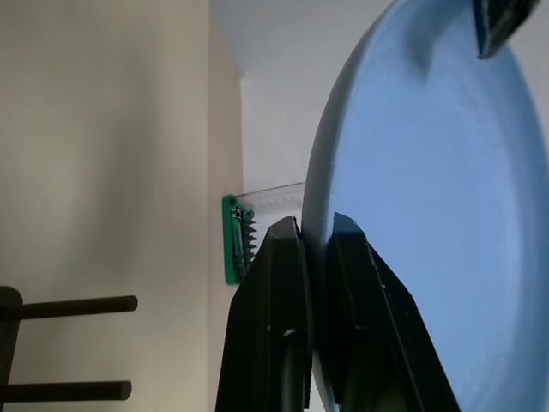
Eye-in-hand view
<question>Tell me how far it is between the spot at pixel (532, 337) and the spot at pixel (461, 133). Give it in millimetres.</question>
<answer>116</answer>
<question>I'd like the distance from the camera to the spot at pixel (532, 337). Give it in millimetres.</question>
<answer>179</answer>
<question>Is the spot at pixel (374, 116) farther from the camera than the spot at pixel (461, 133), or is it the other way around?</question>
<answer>spot at pixel (461, 133)</answer>
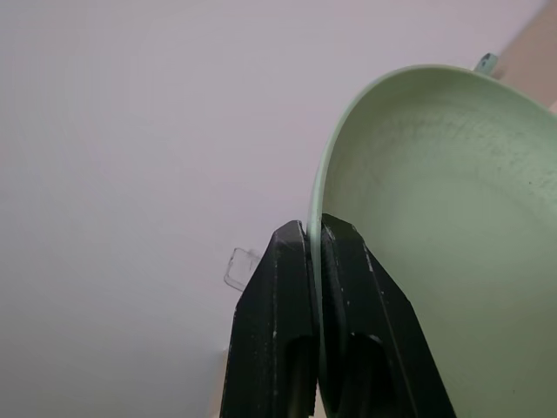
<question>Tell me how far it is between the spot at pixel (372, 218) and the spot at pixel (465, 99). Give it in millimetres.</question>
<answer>80</answer>
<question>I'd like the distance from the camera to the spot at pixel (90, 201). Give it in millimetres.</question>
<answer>754</answer>
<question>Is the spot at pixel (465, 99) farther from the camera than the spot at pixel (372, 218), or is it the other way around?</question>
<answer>spot at pixel (465, 99)</answer>
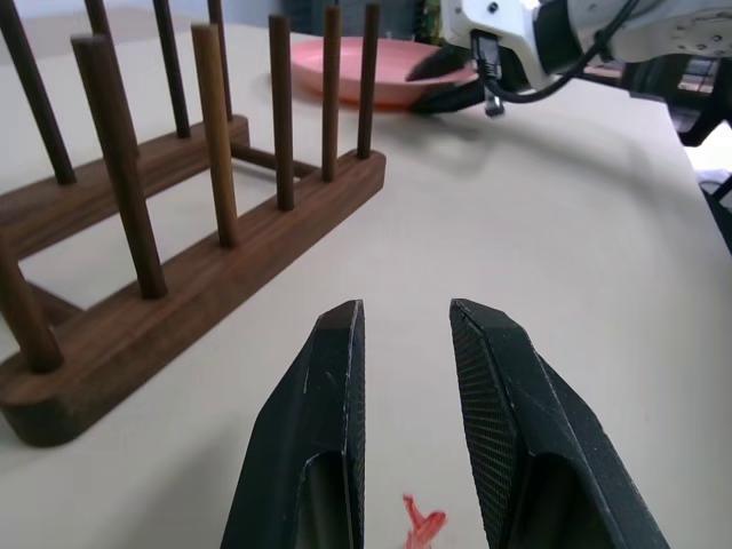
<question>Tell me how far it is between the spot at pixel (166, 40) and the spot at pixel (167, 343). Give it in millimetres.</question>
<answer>179</answer>
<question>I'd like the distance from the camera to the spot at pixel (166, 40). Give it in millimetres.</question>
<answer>239</answer>
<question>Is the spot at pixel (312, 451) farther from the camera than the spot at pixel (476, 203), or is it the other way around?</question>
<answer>spot at pixel (476, 203)</answer>
